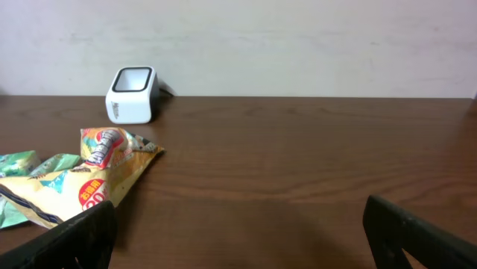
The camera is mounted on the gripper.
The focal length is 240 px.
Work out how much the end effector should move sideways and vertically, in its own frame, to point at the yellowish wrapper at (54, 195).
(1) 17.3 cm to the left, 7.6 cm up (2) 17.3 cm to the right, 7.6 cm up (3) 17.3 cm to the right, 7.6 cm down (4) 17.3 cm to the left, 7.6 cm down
4

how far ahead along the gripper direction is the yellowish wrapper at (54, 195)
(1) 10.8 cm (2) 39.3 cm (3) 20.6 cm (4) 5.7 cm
1

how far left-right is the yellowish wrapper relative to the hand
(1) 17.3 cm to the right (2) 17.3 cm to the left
2

